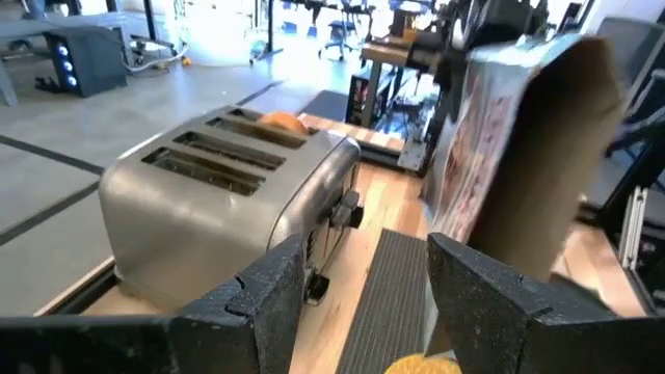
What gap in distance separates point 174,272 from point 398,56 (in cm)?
180.6

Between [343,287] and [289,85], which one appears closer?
[343,287]

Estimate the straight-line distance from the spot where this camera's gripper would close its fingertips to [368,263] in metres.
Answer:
0.43

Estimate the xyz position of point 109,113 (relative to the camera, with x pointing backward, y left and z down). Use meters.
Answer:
(-2.619, 1.778, -0.602)

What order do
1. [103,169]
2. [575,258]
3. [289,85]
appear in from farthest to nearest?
[289,85] > [103,169] > [575,258]

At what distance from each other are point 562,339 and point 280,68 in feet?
14.28

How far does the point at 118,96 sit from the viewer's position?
9.484 ft

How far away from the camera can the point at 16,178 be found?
189.2cm

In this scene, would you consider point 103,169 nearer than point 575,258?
No

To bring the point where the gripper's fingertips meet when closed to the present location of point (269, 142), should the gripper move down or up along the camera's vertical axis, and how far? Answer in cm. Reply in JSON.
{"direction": "up", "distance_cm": 8.3}

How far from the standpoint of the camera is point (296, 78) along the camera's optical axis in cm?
381.2

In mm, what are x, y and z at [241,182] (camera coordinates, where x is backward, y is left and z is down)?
(-365, 102, -9)

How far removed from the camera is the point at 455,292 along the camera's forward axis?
85mm

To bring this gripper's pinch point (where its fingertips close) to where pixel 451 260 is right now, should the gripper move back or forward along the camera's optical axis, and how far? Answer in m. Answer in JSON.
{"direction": "back", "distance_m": 0.024}

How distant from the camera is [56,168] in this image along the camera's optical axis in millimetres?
2010

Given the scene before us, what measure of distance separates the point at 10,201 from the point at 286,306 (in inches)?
93.33

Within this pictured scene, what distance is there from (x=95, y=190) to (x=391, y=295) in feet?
6.62

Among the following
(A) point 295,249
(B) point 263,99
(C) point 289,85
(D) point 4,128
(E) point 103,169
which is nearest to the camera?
(A) point 295,249

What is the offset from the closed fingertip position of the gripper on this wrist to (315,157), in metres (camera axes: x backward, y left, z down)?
(-0.298, 0.035, -0.059)

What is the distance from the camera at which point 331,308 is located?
45.5cm

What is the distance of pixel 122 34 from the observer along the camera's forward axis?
3.14m

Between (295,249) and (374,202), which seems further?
(374,202)

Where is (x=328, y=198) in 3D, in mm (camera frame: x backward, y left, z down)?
(-386, 8, 10)

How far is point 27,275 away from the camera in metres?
1.40

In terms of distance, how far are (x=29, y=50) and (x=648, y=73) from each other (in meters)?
5.44

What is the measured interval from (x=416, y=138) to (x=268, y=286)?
86.5 centimetres

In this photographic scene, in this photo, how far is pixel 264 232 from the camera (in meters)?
0.32
